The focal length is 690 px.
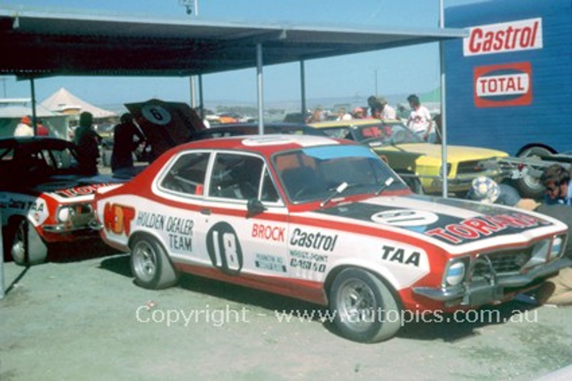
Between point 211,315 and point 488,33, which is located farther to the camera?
point 488,33

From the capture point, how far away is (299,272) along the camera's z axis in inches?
220

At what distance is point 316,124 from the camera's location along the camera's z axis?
1310 cm

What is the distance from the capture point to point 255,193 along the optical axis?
20.0 ft

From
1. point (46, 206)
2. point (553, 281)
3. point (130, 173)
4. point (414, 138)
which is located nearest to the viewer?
point (553, 281)

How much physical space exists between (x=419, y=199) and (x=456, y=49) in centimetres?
838

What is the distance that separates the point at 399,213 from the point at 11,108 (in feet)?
107

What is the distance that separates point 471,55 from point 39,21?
9.21 meters

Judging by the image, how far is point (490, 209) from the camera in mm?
5902

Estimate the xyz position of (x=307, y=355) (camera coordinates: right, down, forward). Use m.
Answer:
(0.16, 1.23, 5.12)

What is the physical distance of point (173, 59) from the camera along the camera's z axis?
11867 millimetres

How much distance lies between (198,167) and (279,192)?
120 centimetres

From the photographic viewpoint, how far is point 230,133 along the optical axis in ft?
34.5

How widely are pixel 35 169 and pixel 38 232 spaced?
1189 millimetres

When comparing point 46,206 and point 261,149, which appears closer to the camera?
point 261,149

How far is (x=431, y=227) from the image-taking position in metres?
5.16

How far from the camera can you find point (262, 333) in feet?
18.6

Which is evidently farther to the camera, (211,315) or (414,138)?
(414,138)

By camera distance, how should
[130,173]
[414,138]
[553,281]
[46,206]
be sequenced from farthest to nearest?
[414,138] → [130,173] → [46,206] → [553,281]

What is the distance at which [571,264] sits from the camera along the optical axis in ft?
18.9

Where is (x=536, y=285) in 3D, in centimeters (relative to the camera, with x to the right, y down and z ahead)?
(205, 78, 564)

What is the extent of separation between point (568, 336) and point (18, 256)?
6.46 m

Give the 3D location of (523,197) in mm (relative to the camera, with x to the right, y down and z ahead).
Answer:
(4274, 125, 12430)
